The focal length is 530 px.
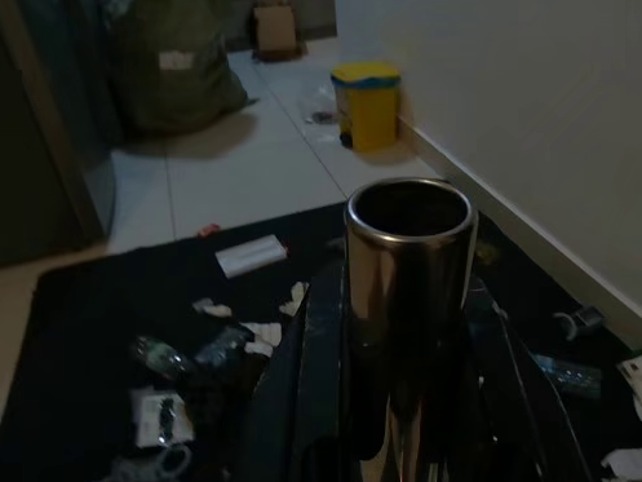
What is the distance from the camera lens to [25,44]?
1.04 metres

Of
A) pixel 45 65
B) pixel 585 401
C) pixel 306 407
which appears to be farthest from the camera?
pixel 45 65

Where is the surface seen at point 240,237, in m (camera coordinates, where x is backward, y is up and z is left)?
(-1.294, 0.011, 0.194)

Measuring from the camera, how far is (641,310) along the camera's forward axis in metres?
0.87

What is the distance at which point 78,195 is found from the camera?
123.9 centimetres

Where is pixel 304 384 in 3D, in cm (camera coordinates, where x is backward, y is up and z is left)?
(-6.9, -1.8, 0.2)

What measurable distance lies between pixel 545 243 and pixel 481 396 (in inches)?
43.38

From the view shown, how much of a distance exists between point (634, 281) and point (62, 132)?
1.18 metres

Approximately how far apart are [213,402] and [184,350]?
0.17m

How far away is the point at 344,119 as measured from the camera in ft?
5.37

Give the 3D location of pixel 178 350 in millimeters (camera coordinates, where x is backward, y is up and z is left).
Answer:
(-1010, -204, 264)

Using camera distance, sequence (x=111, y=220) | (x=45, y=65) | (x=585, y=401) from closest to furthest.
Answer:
(x=585, y=401) → (x=45, y=65) → (x=111, y=220)

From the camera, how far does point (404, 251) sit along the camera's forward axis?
0.217 feet

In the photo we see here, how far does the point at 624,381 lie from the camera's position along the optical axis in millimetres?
839

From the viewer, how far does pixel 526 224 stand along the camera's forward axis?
1125 millimetres

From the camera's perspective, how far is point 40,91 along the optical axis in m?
1.09

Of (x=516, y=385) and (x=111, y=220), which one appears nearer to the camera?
(x=516, y=385)

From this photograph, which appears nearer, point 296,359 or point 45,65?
point 296,359

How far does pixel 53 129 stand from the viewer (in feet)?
3.74

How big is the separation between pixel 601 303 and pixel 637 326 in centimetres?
8.3

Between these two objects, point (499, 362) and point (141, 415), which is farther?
point (141, 415)

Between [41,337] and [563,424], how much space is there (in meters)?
1.17

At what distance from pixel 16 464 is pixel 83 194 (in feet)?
1.97
